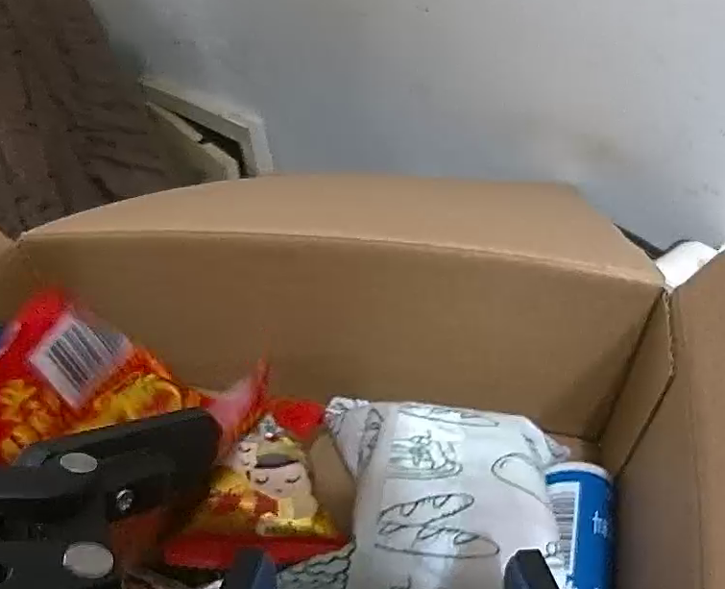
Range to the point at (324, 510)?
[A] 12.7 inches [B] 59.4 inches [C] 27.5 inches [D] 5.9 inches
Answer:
[D]
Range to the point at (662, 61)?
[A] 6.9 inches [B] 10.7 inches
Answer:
[B]
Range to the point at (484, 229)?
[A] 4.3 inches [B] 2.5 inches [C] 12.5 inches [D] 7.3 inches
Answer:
[D]
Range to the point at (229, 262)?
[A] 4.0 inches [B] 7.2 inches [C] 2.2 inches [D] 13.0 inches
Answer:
[B]
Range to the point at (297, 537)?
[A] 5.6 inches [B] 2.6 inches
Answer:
[A]
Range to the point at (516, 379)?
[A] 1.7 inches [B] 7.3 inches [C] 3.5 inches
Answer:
[B]
